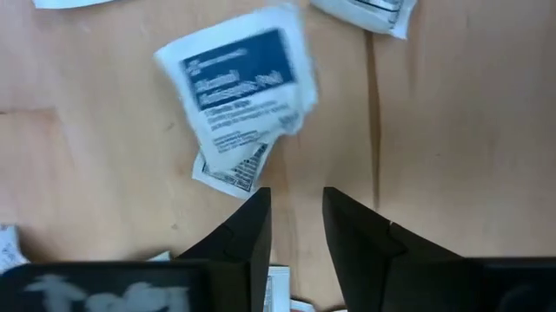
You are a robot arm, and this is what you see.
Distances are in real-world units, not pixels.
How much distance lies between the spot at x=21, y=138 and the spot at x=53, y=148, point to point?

18 mm.

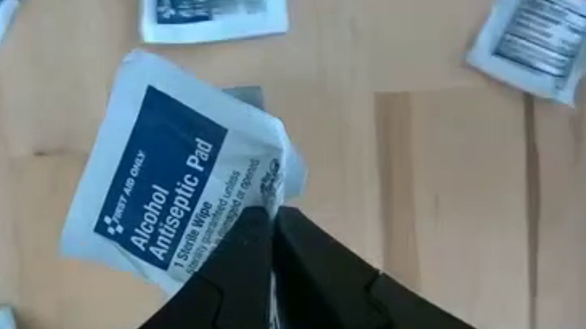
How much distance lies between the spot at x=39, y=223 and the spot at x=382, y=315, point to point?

178 mm.

